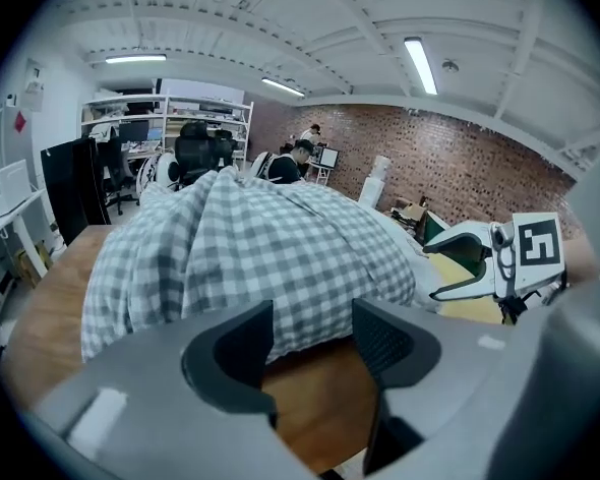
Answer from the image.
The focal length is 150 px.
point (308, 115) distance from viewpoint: 3.47 m.
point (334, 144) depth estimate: 3.14 m.
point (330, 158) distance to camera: 3.06 m.
